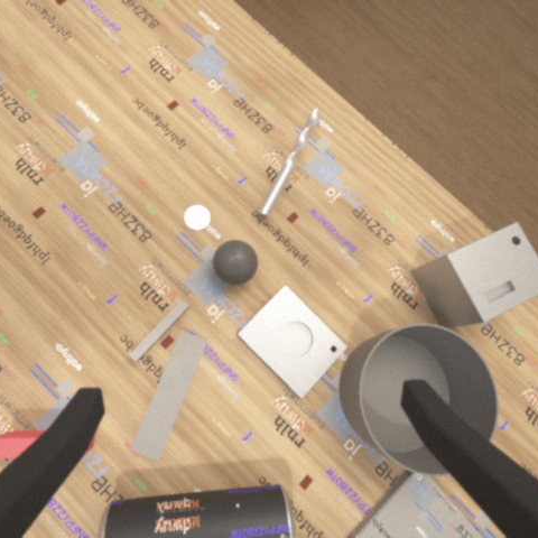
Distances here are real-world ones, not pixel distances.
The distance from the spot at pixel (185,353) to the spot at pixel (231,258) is 91 millimetres.
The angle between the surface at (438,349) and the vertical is 6°.
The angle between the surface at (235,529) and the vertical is 70°.
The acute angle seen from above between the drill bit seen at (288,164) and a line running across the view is 64°.
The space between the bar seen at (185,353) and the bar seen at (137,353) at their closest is 9 millimetres.
